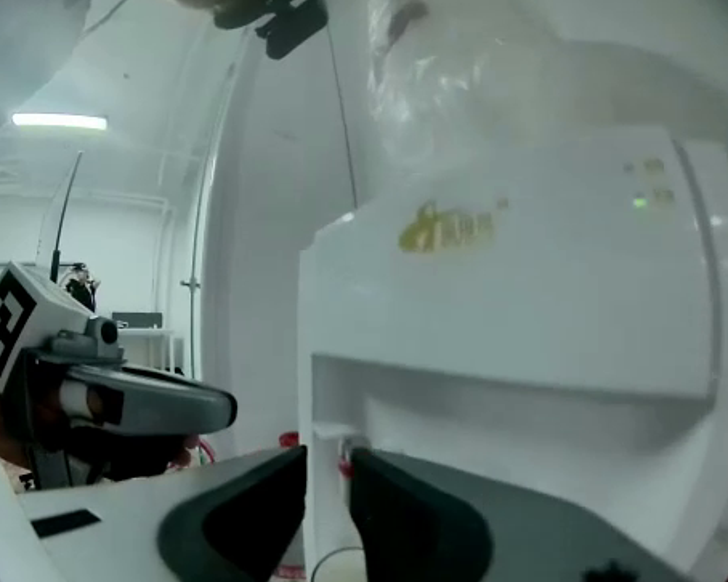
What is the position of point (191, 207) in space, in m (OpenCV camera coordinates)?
(-2.507, -1.332, 3.039)

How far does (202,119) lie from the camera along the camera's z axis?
2.432m

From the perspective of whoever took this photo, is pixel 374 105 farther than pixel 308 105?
No

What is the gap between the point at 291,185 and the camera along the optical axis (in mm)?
750

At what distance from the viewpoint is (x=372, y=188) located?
0.557 m

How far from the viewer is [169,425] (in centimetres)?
9.3

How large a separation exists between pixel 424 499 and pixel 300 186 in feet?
2.810

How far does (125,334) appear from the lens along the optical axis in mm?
2528

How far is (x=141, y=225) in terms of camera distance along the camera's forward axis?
2.919 metres

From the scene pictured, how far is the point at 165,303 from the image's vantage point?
3.056 metres

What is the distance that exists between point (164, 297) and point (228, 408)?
420.5 cm

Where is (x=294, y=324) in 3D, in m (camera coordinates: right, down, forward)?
(-0.203, 0.097, 0.681)

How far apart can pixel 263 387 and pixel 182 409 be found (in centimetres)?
55.1

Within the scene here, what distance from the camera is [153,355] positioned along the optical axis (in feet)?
9.133

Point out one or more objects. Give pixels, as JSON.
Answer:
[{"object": "water dispenser", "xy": [523, 270]}, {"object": "red-tipped tap", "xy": [343, 462]}]

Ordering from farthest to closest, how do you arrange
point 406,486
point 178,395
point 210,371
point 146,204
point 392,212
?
point 146,204 > point 210,371 > point 392,212 > point 178,395 > point 406,486

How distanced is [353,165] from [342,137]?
130 millimetres

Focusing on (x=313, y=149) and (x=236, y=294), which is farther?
(x=313, y=149)
